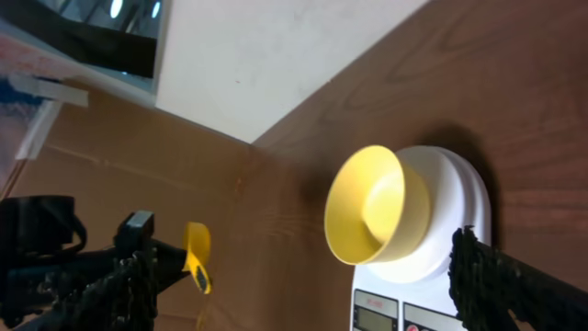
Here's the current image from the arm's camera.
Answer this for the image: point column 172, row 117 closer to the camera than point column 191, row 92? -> No.
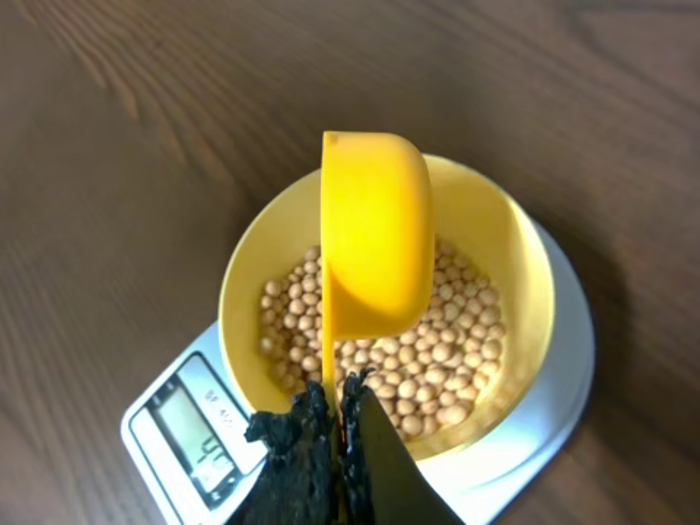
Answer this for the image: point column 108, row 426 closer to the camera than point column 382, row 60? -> Yes.
